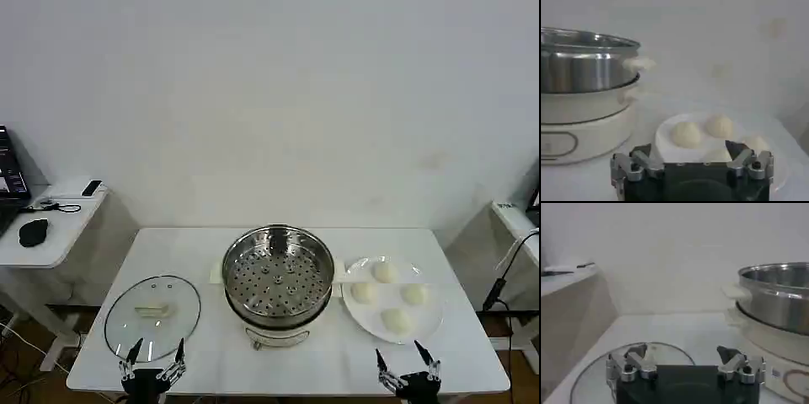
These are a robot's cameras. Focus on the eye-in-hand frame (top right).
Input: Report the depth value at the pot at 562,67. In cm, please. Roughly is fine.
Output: 28 cm
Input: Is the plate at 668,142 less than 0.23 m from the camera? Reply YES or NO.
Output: NO
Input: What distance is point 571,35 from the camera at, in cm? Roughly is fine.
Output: 51 cm
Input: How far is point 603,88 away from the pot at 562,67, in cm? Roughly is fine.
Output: 7 cm
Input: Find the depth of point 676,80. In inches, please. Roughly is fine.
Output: 29 in
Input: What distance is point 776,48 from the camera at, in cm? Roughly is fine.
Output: 64 cm
